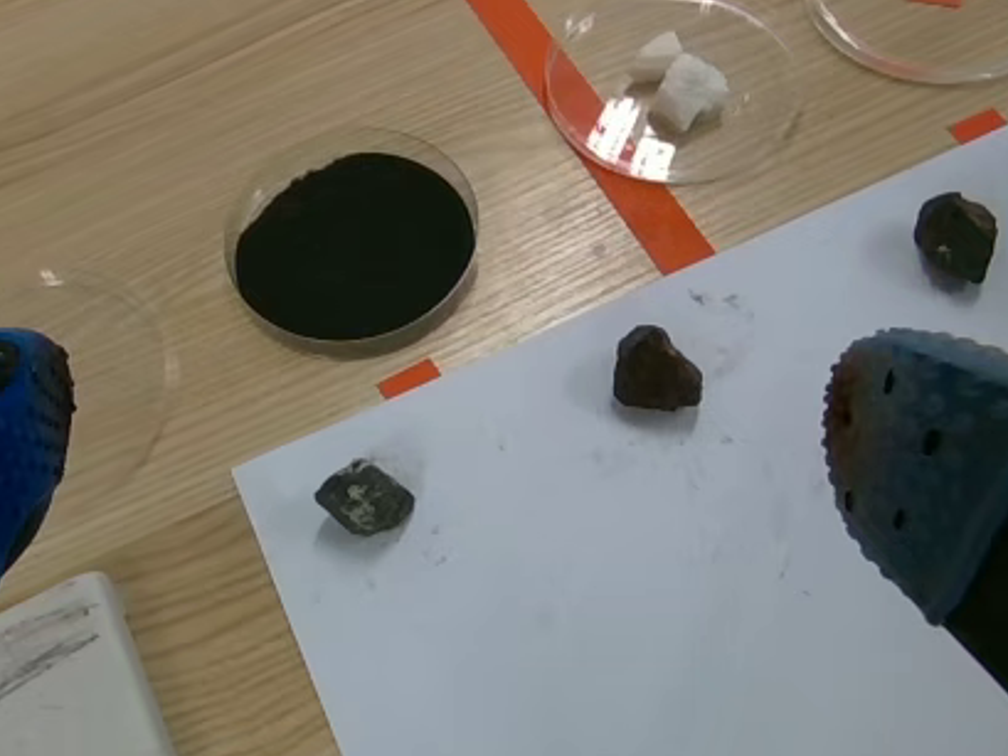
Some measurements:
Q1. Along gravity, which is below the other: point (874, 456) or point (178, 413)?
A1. It's point (178, 413).

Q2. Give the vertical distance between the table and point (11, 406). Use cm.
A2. Its height is 19.7cm.

